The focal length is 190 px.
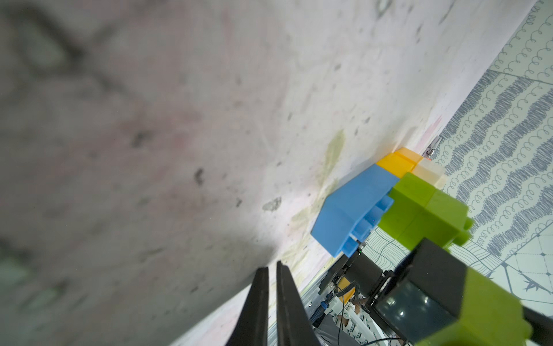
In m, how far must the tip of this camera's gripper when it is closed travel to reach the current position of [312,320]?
0.742

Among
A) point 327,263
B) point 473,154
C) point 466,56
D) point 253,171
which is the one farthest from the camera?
point 473,154

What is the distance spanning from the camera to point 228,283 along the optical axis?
7.6 cm

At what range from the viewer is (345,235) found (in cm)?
10.4

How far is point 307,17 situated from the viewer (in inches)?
1.43

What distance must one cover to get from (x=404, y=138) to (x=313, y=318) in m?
0.742

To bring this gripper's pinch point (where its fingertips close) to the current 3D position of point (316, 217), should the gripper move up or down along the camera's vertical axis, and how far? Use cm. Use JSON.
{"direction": "up", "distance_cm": 2.4}

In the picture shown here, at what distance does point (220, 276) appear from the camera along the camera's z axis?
0.068 metres

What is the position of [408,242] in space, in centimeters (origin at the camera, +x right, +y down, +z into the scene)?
(9.5, 4.8, 13.5)

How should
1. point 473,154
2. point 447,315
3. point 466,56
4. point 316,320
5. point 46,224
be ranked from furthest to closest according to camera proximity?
point 316,320 > point 473,154 > point 466,56 > point 447,315 > point 46,224

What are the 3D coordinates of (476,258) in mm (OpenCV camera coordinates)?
(536, 220, 507)

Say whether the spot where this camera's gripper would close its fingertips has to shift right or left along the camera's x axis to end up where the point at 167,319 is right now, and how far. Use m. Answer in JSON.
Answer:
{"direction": "left", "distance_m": 0.032}

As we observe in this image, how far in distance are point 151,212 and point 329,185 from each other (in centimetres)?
8.0

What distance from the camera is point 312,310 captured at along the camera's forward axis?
21.83 inches

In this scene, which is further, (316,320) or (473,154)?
(316,320)

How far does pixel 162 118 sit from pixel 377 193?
0.390 feet

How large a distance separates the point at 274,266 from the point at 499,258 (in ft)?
2.272

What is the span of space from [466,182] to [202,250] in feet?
2.289

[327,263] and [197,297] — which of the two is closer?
[197,297]

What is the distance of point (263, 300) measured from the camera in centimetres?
7.6

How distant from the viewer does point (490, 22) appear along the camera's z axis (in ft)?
0.531

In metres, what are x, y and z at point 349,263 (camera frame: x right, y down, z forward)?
(0.156, 0.178, 0.391)

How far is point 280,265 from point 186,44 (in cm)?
8.9

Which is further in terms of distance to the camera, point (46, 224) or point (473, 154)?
point (473, 154)

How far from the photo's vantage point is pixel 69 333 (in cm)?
3.7

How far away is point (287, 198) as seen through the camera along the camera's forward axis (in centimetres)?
7.2

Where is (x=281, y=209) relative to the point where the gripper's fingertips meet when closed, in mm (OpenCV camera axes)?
(3, -36, -21)
